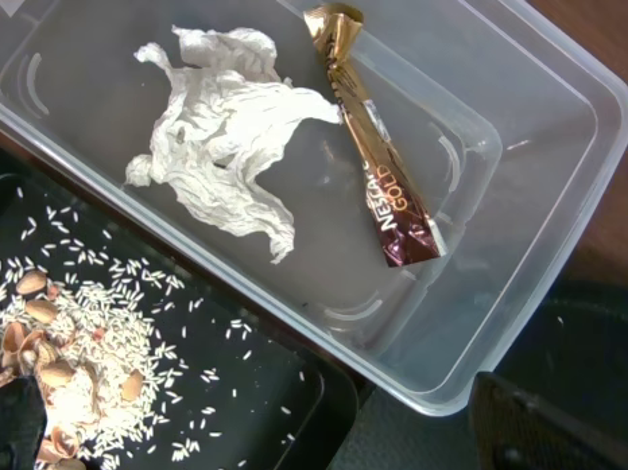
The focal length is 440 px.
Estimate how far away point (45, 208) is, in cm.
27.2
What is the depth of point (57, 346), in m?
0.26
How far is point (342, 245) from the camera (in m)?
0.29
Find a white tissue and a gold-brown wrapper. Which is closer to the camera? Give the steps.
White tissue: pixel (236, 112), depth: about 24.2 cm
Gold-brown wrapper: pixel (410, 237), depth: about 27.1 cm
Depths: 24.2 < 27.1
Answer: white tissue
